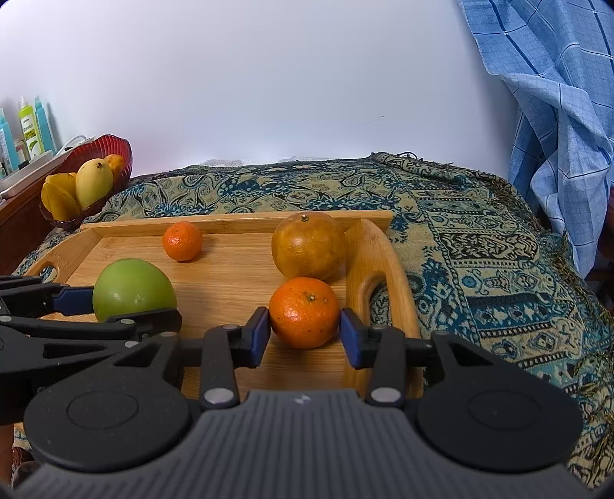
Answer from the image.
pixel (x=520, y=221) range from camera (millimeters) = 278
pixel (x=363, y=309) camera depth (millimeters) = 178
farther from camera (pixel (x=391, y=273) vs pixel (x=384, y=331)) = pixel (x=391, y=273)
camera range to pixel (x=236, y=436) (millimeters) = 44
